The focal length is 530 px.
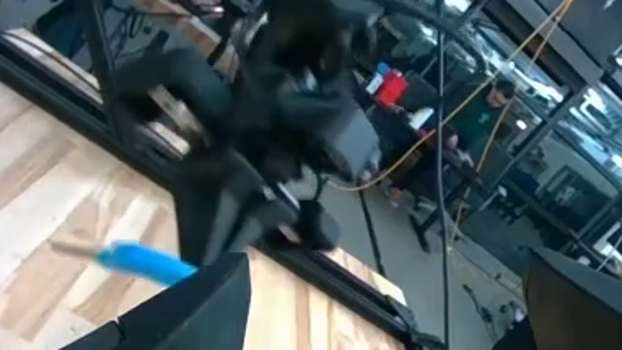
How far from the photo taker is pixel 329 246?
38.2cm

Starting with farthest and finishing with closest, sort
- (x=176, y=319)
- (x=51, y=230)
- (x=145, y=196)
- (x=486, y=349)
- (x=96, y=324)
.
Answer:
(x=486, y=349) > (x=145, y=196) > (x=51, y=230) > (x=96, y=324) > (x=176, y=319)

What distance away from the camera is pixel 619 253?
3.93m

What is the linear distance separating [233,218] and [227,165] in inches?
1.28

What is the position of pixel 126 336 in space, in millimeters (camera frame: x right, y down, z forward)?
(-24, 21, 71)

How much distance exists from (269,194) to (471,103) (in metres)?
4.08

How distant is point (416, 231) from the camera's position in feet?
15.23

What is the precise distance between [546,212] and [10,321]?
448.5cm

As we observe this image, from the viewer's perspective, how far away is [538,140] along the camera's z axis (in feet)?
13.75

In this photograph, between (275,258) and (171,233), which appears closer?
(171,233)

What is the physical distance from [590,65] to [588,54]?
0.294ft

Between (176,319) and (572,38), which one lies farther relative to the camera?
(572,38)

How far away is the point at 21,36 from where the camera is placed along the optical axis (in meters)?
0.76

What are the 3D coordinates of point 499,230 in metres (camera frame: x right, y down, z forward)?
(1.599, 0.470, 4.383)

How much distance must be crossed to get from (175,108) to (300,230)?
0.13 meters

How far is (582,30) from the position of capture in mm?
3987

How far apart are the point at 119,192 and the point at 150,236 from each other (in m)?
0.07

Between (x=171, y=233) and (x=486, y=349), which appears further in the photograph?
(x=486, y=349)

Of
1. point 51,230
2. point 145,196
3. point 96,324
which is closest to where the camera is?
point 96,324

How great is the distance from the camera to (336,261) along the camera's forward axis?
85.6 cm

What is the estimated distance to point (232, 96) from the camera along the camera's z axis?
320mm

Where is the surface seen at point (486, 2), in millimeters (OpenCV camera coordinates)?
(1329, -1307, 3956)

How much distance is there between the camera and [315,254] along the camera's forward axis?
2.645 feet
